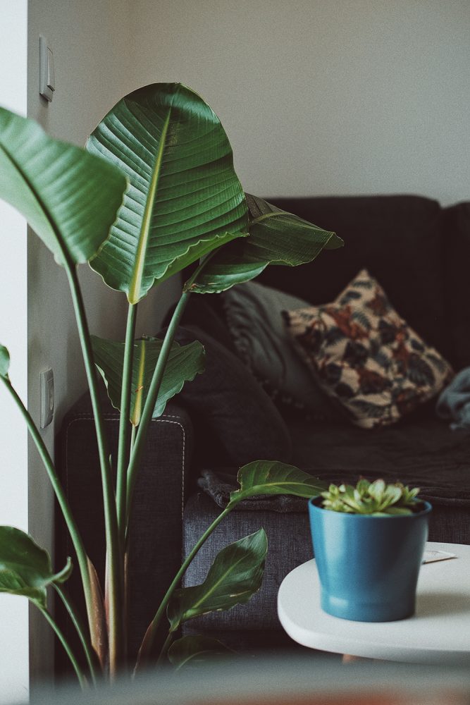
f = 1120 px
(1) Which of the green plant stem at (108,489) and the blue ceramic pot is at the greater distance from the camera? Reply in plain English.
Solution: Of the two, the green plant stem at (108,489) and the blue ceramic pot, the farther is the green plant stem.
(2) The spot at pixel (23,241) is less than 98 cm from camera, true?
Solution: no
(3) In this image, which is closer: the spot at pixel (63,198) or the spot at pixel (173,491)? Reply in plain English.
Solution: Depth-wise, of the spot at pixel (63,198) and the spot at pixel (173,491), the nearer is the spot at pixel (63,198).
